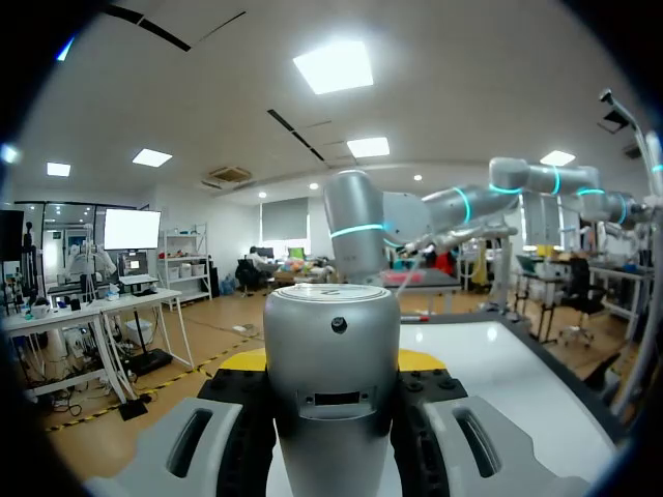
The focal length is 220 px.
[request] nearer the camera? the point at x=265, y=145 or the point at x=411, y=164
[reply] point at x=265, y=145
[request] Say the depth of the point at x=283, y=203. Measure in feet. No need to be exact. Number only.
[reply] 18
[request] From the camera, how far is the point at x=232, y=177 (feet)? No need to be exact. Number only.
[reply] 13
